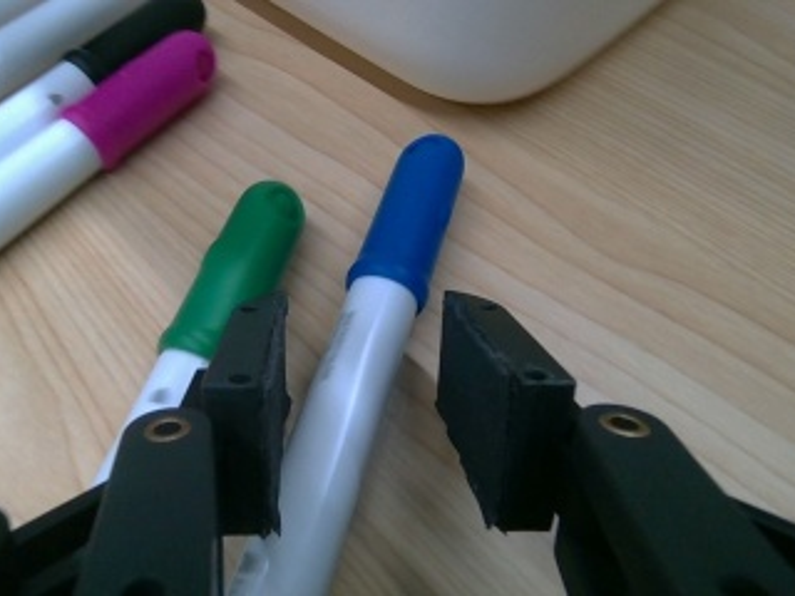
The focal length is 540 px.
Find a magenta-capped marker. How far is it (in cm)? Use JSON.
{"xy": [165, 80], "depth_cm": 14.5}
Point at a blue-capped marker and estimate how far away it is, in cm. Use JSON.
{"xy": [289, 562], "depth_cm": 7.4}
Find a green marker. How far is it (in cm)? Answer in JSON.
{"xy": [249, 254], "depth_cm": 10.0}
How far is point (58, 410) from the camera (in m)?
0.109
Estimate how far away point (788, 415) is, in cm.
10.9
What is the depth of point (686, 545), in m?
0.048
